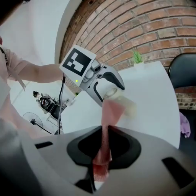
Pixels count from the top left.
Say the depth of the spot at [88, 98]. Give it in cm. Just the number.
40.3
Say the depth of the spot at [142, 84]. Give it in cm. Just the number.
18.2
Say the depth of the spot at [59, 60]. Give it in cm. Just the number.
95.0
Say the depth of the spot at [119, 121]. Give it in cm. Just the number.
15.0
